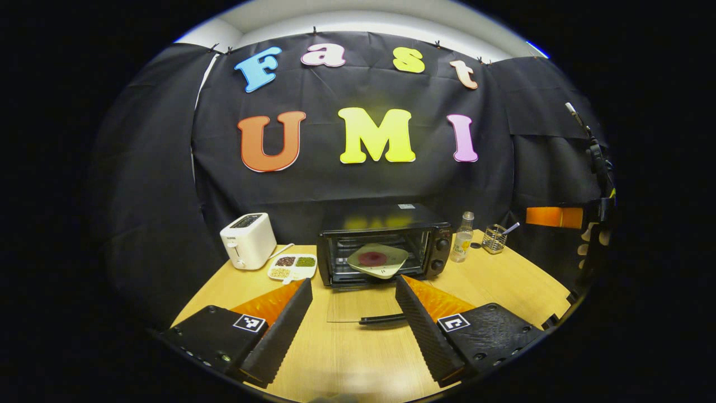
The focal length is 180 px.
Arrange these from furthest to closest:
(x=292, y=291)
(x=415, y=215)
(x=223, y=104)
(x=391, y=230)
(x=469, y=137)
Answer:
(x=469, y=137) → (x=223, y=104) → (x=415, y=215) → (x=391, y=230) → (x=292, y=291)

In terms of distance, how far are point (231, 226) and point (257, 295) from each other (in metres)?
0.265

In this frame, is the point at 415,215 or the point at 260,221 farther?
the point at 260,221

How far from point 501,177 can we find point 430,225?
81.4 cm

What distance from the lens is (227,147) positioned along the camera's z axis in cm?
60.1

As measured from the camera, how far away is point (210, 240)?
2.048 ft

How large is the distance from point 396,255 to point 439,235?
0.459 ft

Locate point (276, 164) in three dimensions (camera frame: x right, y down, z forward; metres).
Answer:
(-0.333, -0.192, 0.679)

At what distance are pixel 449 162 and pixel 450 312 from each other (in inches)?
33.34

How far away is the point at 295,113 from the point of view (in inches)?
25.31

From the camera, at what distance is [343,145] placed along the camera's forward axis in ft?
2.330

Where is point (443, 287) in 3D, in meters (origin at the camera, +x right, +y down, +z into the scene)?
(0.244, 0.260, 0.404)

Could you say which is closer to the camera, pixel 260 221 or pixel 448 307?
pixel 448 307

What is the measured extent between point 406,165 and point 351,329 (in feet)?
2.355

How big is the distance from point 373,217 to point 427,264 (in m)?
0.209

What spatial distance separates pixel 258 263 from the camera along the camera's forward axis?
48.7 cm

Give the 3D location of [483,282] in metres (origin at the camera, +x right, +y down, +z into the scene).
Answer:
(0.379, 0.261, 0.382)

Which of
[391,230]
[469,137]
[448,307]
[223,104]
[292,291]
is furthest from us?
[469,137]

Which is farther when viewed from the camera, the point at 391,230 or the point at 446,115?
the point at 446,115

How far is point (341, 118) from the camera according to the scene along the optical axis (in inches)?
26.80

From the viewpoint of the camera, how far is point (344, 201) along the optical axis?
2.457ft

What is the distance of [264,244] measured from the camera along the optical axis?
545 millimetres

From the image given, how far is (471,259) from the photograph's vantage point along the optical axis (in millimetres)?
507
